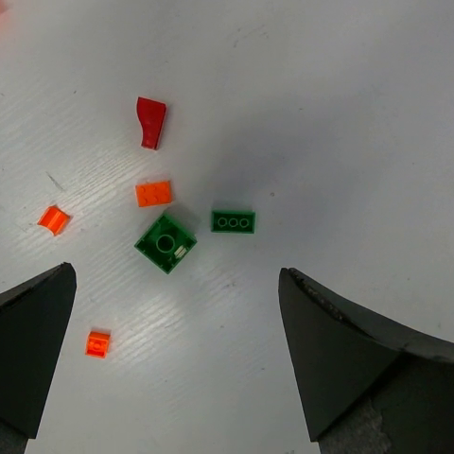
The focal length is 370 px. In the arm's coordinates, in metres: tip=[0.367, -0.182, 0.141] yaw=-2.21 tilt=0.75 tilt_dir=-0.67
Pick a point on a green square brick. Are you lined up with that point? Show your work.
Green square brick: at (165, 241)
Spot straight below the gripper: (179, 233)
Error right in the image ≈ -0.010 m
Error up in the image ≈ -0.007 m
Image right, in the arm's axes = (cos(yaw), sin(yaw)) = (cos(-2.21), sin(-2.21)) = (-0.597, -0.803)
Image up, in the arm's axes = (-sin(yaw), cos(yaw)) = (0.803, -0.597)
Move = error right × image right + error up × image up = -0.010 × (-0.597, -0.803) + (-0.007) × (0.803, -0.597) = (0.000, 0.012) m
Goal = tip + move = (0.367, -0.182) + (0.000, 0.012) = (0.367, -0.170) m
Distance to move = √(0.000² + 0.012²) = 0.012 m
Lined up (within 0.02 m)? 0.012 < 0.02, so yes
